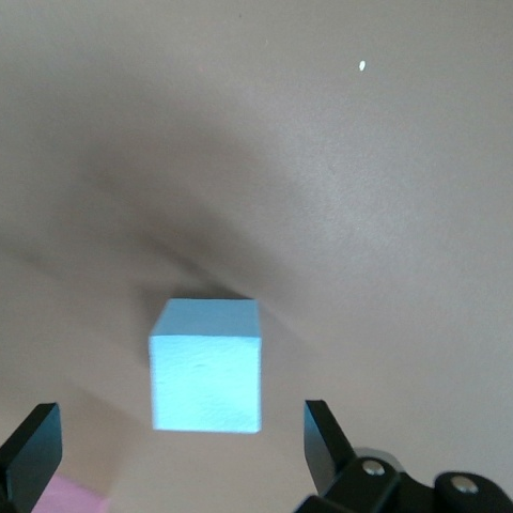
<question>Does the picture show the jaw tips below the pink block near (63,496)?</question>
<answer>No.</answer>
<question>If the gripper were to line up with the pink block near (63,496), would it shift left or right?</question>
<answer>Left.</answer>
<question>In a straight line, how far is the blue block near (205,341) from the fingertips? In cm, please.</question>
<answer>Distance is 6.3 cm.</answer>
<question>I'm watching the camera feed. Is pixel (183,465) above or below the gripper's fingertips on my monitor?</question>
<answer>In the image, pixel (183,465) is below the gripper's fingertips.</answer>
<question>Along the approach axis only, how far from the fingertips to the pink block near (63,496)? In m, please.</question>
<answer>Still 0.132 m.</answer>
